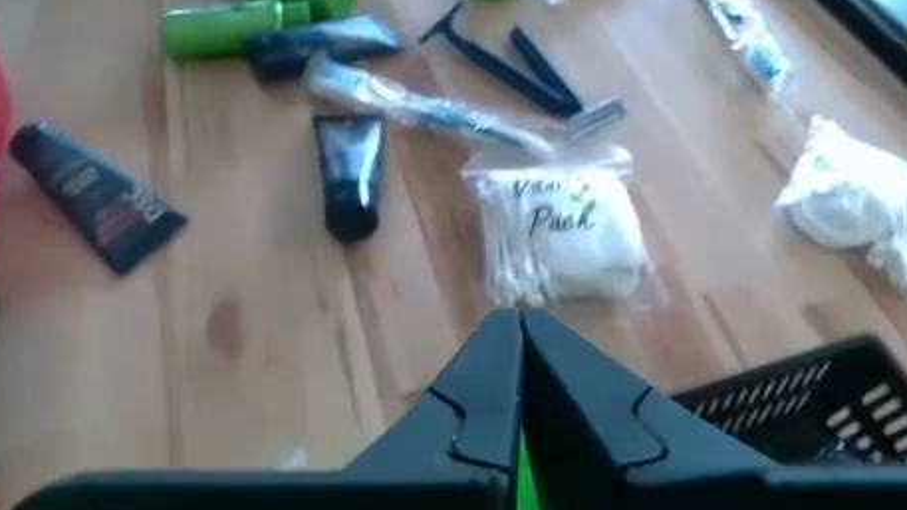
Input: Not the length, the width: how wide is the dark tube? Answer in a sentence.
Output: The dark tube measures 3.3 cm across.
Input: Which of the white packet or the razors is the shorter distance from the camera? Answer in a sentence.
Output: Weighing the white packet against the razors for camera distance, the nearer is the white packet.
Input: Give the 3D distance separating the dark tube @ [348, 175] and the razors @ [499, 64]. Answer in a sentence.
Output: From the dark tube to the razors it is 14.7 cm.
